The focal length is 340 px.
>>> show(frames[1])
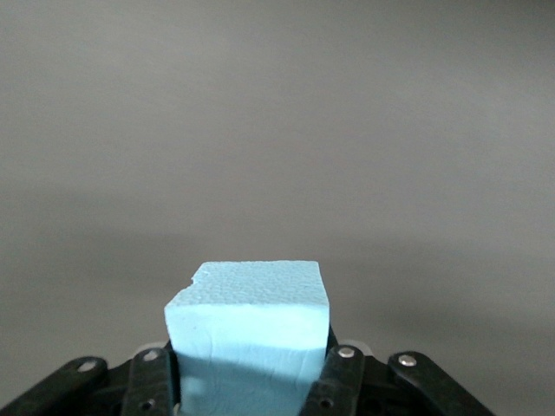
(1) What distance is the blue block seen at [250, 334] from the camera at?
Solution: Approx. 13.7 cm.
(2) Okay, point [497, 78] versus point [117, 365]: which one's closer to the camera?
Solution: Point [497, 78].
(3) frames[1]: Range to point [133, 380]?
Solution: Approx. 9.9 cm.
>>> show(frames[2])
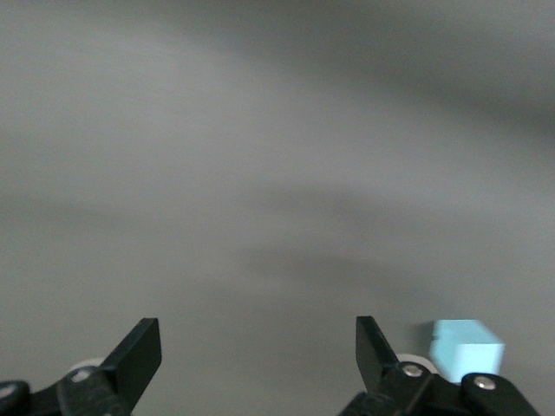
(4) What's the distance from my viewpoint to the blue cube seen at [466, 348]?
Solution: Approx. 44.6 cm.
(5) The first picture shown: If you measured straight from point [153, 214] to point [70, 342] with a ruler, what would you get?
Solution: Approx. 20.6 cm.
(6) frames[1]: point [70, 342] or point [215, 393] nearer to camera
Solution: Point [215, 393].
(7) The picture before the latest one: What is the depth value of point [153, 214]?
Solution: Approx. 38.7 cm.
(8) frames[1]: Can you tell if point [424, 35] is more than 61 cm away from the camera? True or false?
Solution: False.
